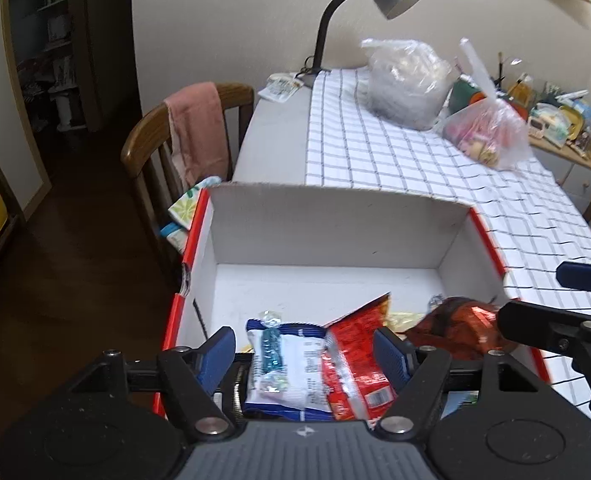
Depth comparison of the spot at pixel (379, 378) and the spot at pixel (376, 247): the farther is the spot at pixel (376, 247).
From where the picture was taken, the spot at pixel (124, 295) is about one hundred twelve centimetres away.
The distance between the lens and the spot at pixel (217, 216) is thirty-one centimetres.
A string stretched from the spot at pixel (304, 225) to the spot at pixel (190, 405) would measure twenty-seven centimetres.
